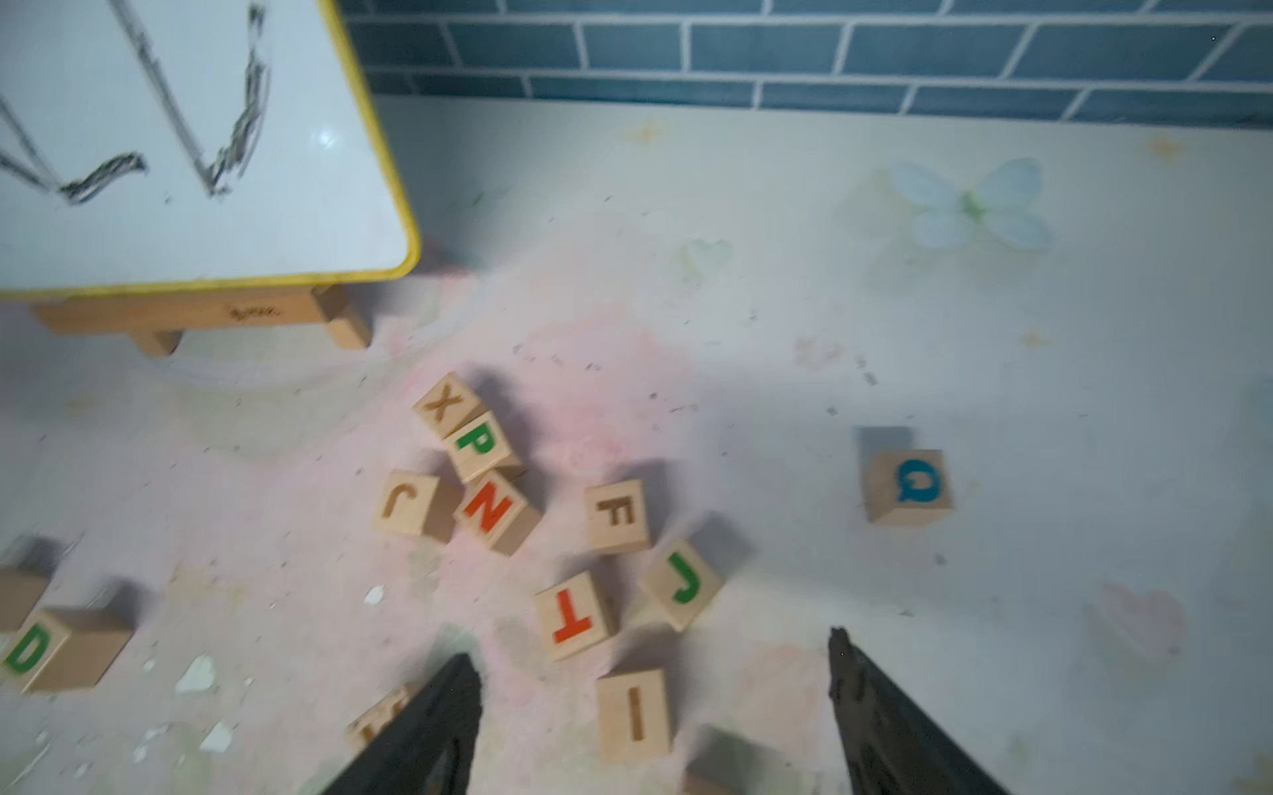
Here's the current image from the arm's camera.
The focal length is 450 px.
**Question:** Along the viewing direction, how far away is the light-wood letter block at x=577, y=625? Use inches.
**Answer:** 8.2 in

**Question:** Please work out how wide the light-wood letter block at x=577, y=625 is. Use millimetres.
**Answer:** 31 mm

